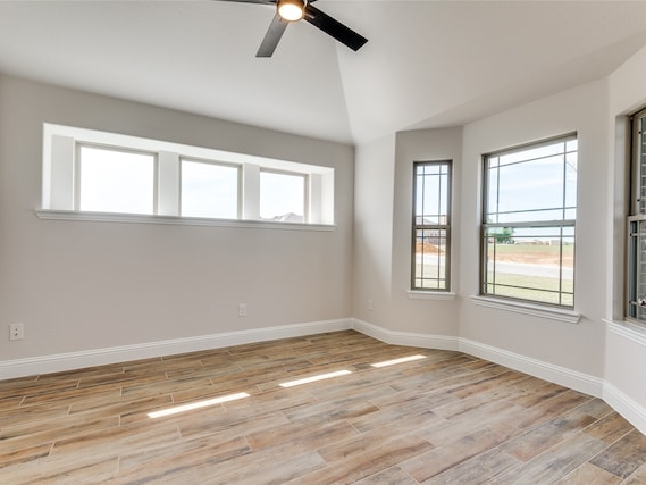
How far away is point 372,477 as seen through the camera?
1.60m

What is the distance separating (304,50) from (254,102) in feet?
2.39

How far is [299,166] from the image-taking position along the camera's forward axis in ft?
13.6

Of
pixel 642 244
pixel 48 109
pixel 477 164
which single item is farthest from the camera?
pixel 477 164

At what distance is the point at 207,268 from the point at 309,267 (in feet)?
4.10

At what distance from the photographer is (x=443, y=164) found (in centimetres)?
369

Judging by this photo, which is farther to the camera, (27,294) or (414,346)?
(414,346)

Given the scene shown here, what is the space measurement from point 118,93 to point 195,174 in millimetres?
1029

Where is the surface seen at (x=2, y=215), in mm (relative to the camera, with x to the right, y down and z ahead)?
(-2601, -221, 2603)

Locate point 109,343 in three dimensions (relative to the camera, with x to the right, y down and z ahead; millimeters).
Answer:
(-1995, 944, 3007)

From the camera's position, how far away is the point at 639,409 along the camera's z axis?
210 centimetres

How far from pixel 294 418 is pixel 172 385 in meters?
1.11

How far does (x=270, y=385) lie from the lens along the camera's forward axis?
263cm

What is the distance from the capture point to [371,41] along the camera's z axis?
2822 mm

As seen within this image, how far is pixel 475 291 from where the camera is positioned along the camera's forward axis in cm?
342

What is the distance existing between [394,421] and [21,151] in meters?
3.58

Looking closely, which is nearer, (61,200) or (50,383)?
(50,383)

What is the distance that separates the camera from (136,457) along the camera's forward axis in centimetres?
172

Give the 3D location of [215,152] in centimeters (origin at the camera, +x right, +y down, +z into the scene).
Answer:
(-119, -99, 356)

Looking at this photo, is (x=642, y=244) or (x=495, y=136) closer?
(x=642, y=244)

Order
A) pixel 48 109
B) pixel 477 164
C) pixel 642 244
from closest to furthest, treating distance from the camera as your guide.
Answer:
1. pixel 642 244
2. pixel 48 109
3. pixel 477 164

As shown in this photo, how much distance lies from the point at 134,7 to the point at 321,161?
238cm

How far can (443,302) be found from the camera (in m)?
3.62
